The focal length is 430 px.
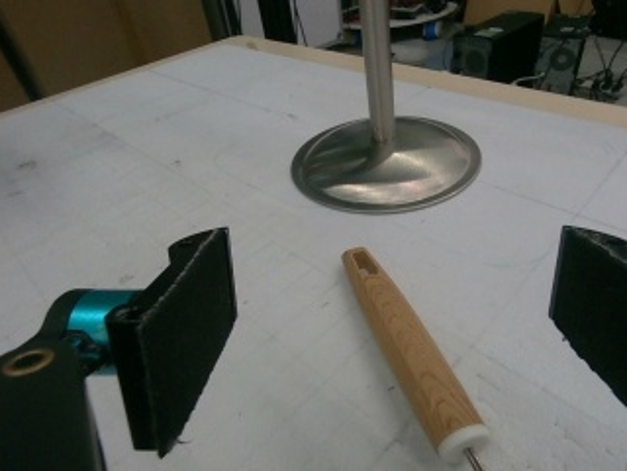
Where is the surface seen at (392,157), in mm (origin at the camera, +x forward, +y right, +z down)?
(319, 61, -59)

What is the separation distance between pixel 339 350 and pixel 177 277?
0.14m

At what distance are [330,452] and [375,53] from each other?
239mm

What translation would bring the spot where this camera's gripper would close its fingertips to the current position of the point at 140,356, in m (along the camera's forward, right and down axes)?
(-0.045, -0.044, 0.012)

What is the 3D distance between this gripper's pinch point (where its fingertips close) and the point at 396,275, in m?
0.13

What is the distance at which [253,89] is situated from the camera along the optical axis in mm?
505

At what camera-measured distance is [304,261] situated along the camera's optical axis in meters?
0.26

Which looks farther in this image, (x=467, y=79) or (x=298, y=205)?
(x=467, y=79)

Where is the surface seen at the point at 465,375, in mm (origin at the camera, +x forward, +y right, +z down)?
(181, 66, 61)

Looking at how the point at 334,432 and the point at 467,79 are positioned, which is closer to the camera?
the point at 334,432

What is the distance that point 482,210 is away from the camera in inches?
10.50

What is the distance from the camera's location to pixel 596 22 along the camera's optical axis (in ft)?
7.45

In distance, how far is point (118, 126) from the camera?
46.9 cm

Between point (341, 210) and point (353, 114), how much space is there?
159mm

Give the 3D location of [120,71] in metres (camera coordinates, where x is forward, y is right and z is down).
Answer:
(1.841, -0.802, -0.685)

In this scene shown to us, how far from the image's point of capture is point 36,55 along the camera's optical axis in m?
1.65

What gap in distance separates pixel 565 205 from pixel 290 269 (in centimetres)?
17.7

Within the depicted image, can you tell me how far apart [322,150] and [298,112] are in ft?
0.32

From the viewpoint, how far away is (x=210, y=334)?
0.09m

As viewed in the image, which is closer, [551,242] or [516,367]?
[516,367]

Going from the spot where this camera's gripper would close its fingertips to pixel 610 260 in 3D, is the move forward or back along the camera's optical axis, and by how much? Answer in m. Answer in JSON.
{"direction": "back", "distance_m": 0.036}

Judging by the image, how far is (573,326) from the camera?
87mm

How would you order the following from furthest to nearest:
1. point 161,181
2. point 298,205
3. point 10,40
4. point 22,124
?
point 10,40, point 22,124, point 161,181, point 298,205

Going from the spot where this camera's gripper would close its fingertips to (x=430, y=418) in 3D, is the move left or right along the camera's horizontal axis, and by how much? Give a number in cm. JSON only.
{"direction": "right", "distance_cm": 2.4}

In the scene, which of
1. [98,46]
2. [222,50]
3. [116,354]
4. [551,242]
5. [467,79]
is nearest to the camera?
[116,354]

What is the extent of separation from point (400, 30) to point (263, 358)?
2960 mm

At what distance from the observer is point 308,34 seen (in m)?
2.32
